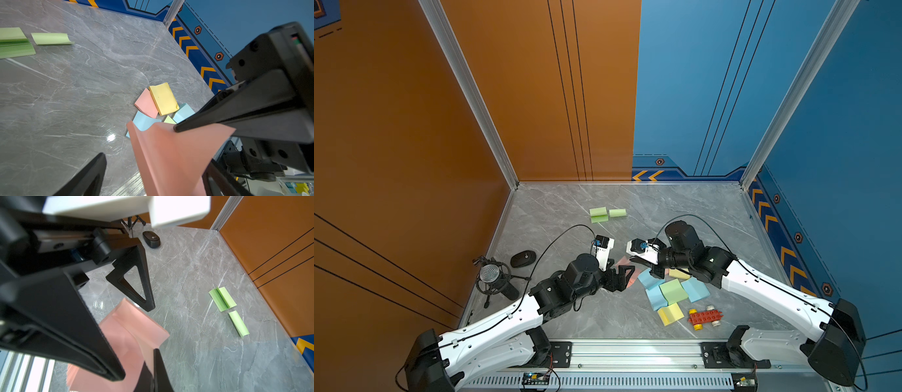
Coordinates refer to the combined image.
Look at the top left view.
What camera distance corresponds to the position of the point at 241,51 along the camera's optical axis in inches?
4.00

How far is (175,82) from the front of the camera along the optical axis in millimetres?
485

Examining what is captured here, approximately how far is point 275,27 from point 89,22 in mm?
507

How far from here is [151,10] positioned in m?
0.660

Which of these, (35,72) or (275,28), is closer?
(275,28)

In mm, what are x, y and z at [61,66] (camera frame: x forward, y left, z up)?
(281, 236, 71)

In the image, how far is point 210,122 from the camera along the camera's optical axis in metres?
0.085

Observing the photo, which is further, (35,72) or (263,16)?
(263,16)

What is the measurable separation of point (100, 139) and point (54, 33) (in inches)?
11.79

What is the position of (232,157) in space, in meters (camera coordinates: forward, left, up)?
(0.371, -0.267, -0.194)

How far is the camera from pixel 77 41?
1.126 ft

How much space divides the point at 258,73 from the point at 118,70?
0.347 metres

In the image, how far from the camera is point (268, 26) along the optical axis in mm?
463

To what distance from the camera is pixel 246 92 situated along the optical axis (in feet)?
0.255

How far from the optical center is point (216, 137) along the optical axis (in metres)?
0.079

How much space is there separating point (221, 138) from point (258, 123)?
26 millimetres

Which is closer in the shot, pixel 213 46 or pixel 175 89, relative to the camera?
pixel 175 89
